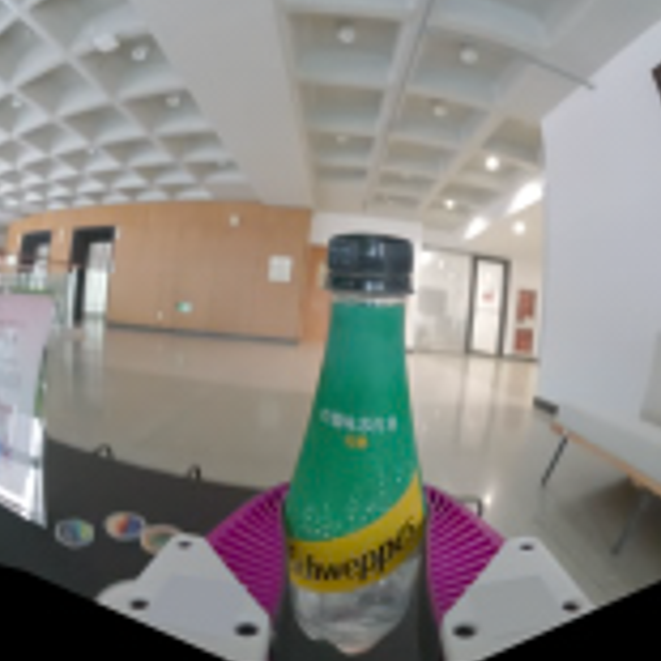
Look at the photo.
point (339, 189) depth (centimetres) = 639
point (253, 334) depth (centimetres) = 749
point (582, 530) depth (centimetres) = 97
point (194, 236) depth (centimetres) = 744
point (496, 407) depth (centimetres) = 310
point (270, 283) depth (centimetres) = 750
